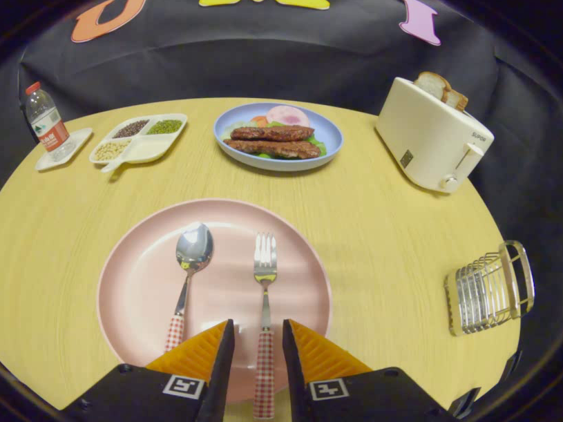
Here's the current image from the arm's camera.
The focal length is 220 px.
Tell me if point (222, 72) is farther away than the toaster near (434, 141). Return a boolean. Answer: true
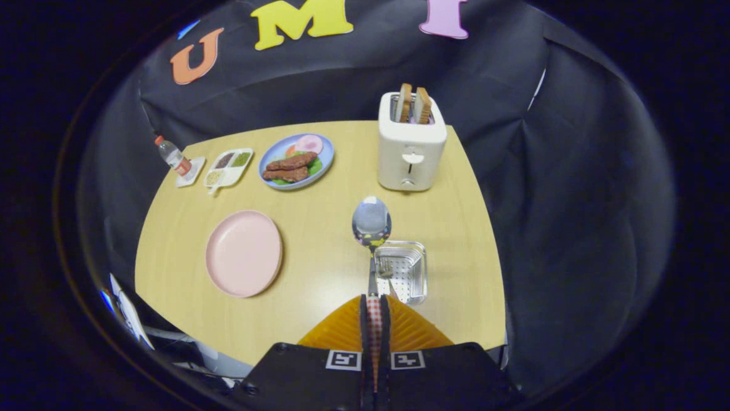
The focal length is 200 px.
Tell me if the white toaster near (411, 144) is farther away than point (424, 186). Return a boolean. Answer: false
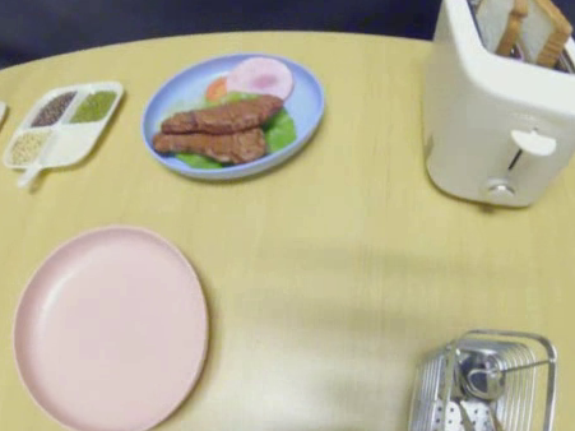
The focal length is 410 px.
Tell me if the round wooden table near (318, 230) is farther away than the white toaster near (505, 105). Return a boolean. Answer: true
